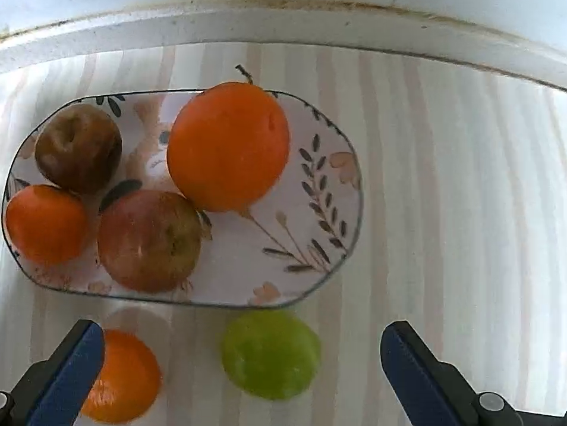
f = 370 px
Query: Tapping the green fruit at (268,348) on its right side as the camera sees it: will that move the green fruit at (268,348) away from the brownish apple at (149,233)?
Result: No.
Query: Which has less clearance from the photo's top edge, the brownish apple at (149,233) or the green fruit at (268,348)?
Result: The brownish apple.
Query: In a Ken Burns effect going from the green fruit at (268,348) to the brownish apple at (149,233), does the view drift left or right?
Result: Left.
